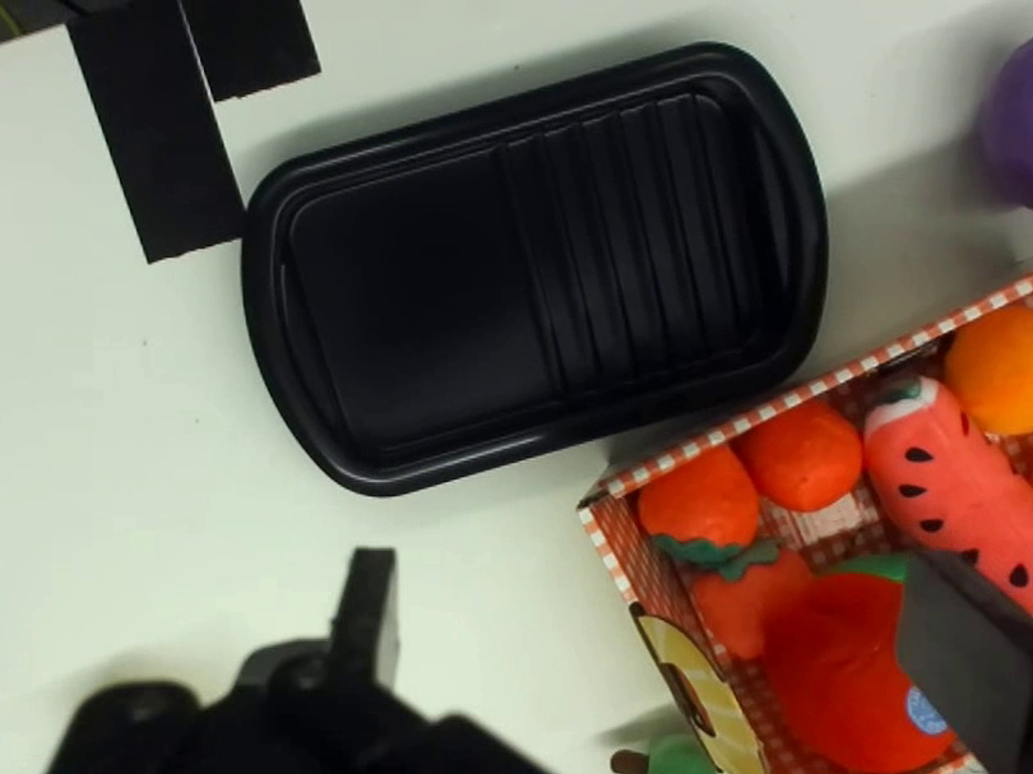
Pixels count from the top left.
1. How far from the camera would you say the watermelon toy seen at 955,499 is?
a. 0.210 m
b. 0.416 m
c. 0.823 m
b.
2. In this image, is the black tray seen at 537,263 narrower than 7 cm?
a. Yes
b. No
b.
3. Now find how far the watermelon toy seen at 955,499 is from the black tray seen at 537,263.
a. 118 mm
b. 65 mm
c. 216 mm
c.
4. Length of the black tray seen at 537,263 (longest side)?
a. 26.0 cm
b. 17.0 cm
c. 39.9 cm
a.
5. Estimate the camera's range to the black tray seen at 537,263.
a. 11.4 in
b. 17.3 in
b.
